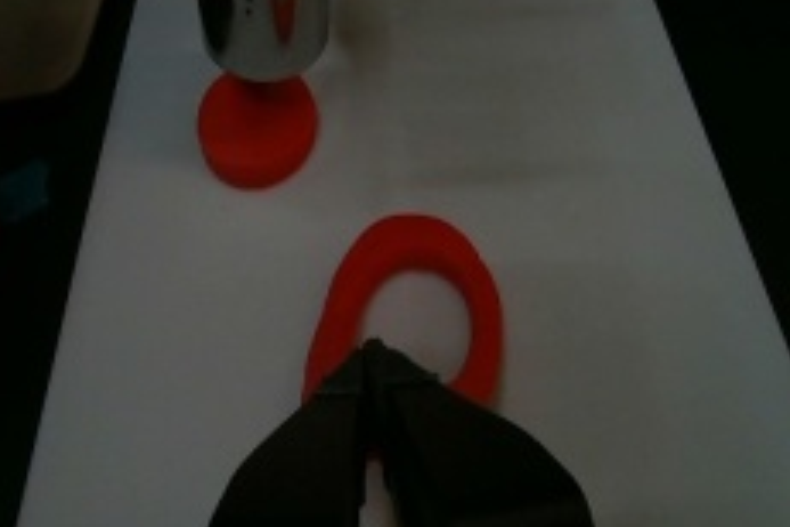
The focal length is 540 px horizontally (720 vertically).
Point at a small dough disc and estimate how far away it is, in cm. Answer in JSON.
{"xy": [261, 131], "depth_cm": 22.6}
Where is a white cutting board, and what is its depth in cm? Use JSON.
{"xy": [620, 220], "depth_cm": 21.0}
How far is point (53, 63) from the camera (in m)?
0.269
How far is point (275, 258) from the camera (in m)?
0.213
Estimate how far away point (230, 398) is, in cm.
19.2
